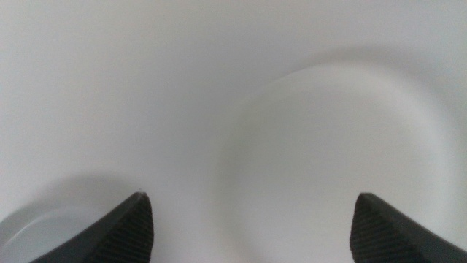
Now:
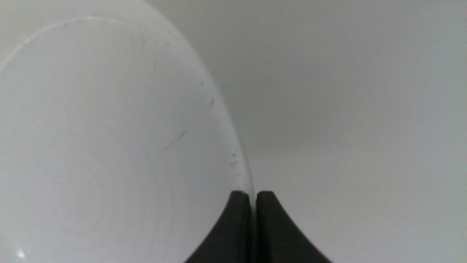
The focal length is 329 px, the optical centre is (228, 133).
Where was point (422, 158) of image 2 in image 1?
out of view
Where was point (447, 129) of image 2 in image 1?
out of view
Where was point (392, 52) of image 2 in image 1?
out of view
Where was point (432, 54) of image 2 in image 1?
out of view
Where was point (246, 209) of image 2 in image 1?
on the gripper
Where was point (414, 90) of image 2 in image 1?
out of view
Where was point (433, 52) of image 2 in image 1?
out of view
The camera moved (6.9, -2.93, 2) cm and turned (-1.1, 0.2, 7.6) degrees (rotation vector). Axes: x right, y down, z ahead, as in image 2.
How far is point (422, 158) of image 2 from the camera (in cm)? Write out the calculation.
Match in image 1: out of view, so can't triangulate
Estimated depth ~ 21.6 cm
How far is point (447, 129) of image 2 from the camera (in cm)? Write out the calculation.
Match in image 1: out of view, so can't triangulate
Estimated depth ~ 21.4 cm
